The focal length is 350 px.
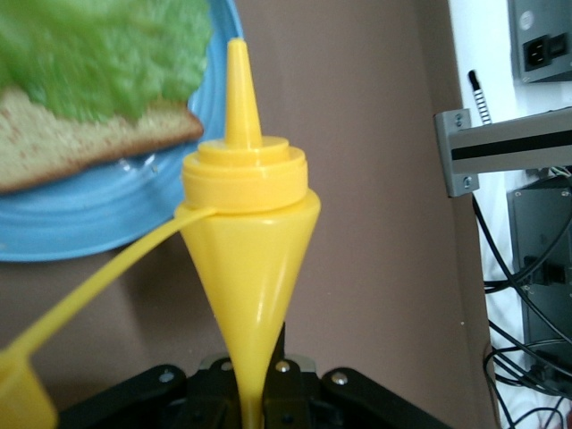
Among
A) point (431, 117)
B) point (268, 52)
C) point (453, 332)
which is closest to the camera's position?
point (268, 52)

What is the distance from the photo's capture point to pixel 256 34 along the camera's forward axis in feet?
0.77

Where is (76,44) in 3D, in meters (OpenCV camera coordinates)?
(-0.091, -0.074, 0.147)

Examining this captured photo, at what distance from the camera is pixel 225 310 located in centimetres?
10.8

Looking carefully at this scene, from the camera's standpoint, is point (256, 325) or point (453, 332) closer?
point (256, 325)

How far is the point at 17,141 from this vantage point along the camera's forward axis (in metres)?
0.15

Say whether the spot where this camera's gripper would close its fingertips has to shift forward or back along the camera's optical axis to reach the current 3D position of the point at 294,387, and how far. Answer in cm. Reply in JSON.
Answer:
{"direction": "back", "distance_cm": 5.8}

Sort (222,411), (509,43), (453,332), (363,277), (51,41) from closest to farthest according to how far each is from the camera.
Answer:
(222,411) < (51,41) < (363,277) < (453,332) < (509,43)

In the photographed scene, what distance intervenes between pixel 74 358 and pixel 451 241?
1.051 ft

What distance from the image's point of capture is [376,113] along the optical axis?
28.8cm

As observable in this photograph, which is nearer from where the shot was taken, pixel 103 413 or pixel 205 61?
pixel 103 413

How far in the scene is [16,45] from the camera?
138mm

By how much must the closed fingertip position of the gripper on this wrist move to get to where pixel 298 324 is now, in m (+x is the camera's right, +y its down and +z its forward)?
(0.018, 0.020, 0.090)

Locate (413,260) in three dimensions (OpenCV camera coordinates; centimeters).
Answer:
(11.3, 4.0, 31.2)

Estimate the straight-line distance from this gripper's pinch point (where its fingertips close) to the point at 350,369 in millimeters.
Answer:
60

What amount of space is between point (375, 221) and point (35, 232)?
23.1 centimetres

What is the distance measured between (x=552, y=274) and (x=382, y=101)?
0.904 feet

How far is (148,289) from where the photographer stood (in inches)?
8.00

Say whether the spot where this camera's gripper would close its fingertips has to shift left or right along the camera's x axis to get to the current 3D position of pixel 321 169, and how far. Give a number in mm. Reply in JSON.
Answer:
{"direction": "right", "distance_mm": 36}

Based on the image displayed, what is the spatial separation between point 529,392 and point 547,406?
0.05 metres

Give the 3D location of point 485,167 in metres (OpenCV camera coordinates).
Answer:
(0.168, -0.041, 0.293)

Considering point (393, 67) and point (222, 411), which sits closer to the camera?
point (222, 411)

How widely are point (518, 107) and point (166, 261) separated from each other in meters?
0.42

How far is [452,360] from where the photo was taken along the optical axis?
344mm

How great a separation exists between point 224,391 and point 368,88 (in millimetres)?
253

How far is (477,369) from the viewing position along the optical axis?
0.37m

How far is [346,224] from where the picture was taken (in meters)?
0.27
